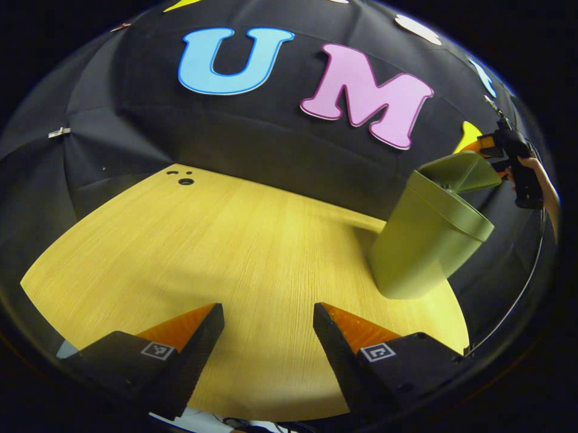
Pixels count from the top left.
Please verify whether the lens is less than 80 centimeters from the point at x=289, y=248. Yes
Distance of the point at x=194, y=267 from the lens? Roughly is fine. 32 centimeters, roughly.
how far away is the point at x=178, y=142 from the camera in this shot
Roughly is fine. Its depth is about 54 centimeters.
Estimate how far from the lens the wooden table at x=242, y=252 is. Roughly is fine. 39 centimeters.
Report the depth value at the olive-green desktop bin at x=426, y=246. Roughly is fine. 30 centimeters, roughly.
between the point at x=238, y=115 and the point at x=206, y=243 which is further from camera That would be the point at x=238, y=115.
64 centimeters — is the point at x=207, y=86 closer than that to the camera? Yes
